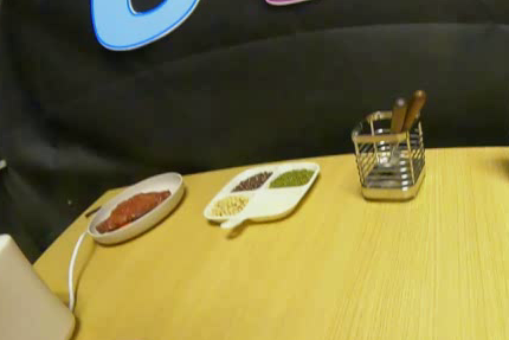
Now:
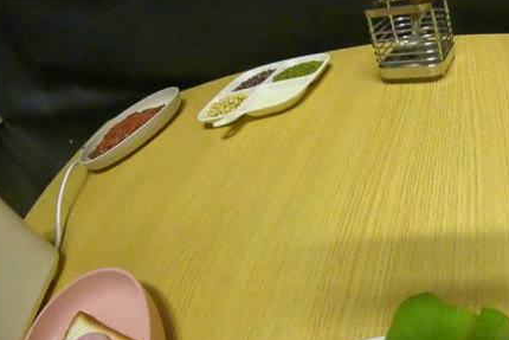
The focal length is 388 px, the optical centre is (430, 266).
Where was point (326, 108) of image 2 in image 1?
[316, 220]
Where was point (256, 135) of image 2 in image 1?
[257, 240]
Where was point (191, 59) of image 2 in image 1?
[194, 146]
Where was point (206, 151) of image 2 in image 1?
[212, 247]
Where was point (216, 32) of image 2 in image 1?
[218, 125]
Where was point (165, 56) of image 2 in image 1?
[170, 139]
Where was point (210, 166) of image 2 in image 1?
[217, 263]
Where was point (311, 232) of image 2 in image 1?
[308, 333]
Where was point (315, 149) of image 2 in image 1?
[308, 261]
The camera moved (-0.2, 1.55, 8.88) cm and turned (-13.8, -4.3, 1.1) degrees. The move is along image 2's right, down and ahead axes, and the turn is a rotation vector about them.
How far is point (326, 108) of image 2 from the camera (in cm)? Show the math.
In image 1: (316, 220)
Lens distortion: too large to triangulate
Depth by eye ≈ 37.8 cm
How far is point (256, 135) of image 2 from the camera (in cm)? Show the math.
In image 1: (257, 240)
Lens distortion: too large to triangulate
Depth by eye ≈ 36.7 cm
